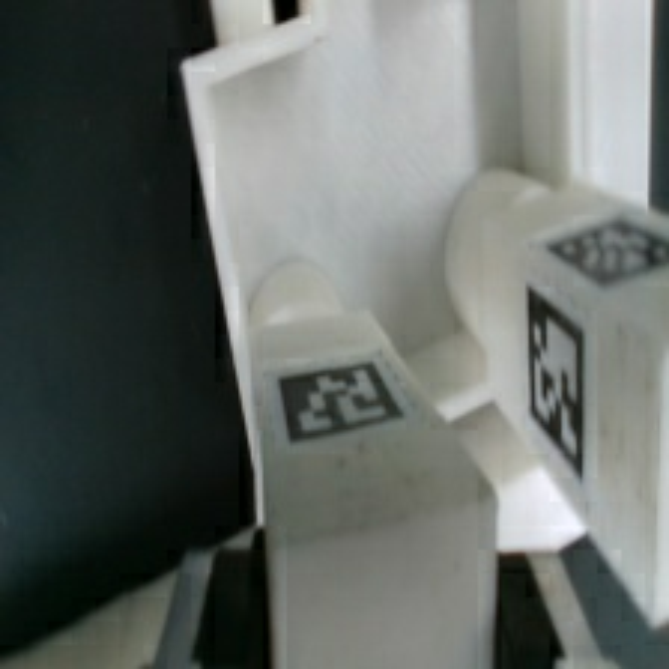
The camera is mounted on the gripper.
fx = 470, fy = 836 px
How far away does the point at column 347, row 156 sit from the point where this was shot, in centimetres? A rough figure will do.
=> About 15 cm.
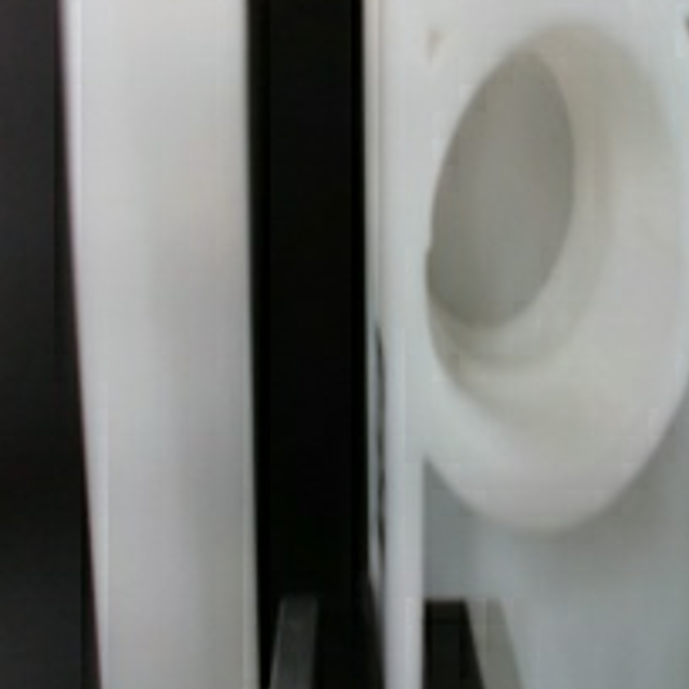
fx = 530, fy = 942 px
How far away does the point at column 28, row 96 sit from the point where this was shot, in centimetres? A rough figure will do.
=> About 9 cm.
